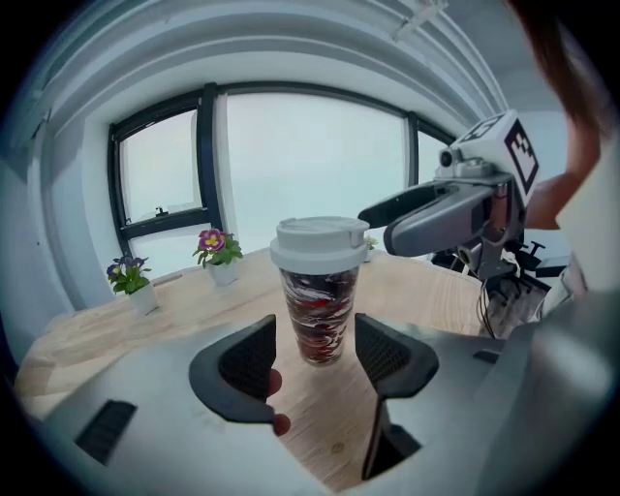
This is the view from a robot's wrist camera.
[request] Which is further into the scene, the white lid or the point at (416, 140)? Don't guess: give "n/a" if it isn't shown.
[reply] The point at (416, 140).
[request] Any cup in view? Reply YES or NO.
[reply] YES.
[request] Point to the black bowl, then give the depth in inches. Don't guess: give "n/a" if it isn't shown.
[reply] n/a
